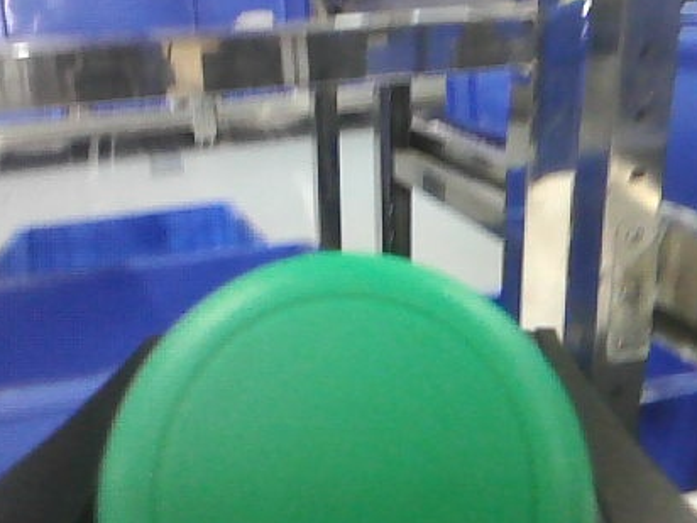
Tell me: the spot at pixel (433, 43) or the green button at (345, 449), which is nearer the camera?

green button at (345, 449)

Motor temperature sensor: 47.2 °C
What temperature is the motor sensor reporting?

The motor sensor is reporting 47.2 °C.

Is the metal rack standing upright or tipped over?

The metal rack is standing upright.

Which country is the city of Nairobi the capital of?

Kenya

what is distance of the spot at pixel (19, 373) to the camera
[centimeters] Digits only.

89.0

Check if the spot at pixel (129, 513) is closer to camera than the spot at pixel (523, 325).

yes

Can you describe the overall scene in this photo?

A round green object fills the lower middle of the view, close to the camera, with dark parts on either side of it. Behind it is a shiny metal rack with blue bins or containers on and around it. The background is somewhat blurry, with pale surfaces visible between the bars.

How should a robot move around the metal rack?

Slowly, without bumping its posts.

